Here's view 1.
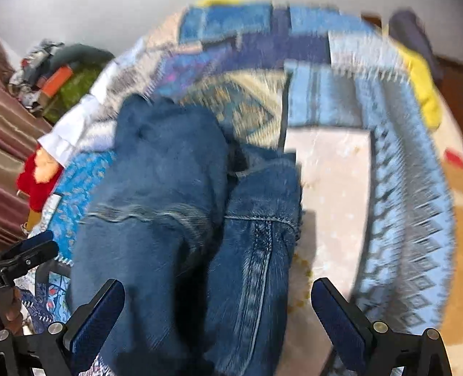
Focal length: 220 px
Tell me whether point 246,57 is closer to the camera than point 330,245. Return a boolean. False
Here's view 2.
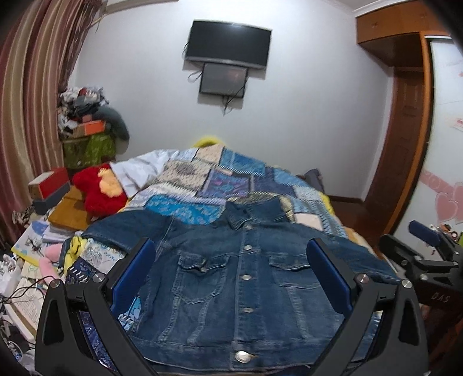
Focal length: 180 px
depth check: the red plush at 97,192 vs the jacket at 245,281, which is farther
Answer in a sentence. Given the red plush at 97,192 and the jacket at 245,281, the farther one from the lens is the red plush.
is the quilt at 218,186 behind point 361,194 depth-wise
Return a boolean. False
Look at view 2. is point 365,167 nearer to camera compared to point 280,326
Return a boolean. False
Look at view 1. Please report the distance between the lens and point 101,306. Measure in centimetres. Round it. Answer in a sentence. The distance between the camera and point 101,306 comes out to 7cm.
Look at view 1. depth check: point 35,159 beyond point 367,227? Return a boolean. True
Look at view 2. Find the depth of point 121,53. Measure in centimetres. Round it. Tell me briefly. Point 121,53 sits 122cm from the camera.
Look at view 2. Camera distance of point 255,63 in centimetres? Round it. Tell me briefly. The z-distance from the camera to point 255,63 is 136cm.
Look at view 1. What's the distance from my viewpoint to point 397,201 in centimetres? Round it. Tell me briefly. Measured from the camera, point 397,201 is 15cm away.
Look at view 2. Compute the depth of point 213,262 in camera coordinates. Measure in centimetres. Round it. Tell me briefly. The estimated depth of point 213,262 from the camera is 42cm.
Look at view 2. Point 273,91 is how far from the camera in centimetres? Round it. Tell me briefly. The photo places point 273,91 at a depth of 155cm.
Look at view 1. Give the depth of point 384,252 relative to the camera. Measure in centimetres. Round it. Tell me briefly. The photo places point 384,252 at a depth of 14cm.
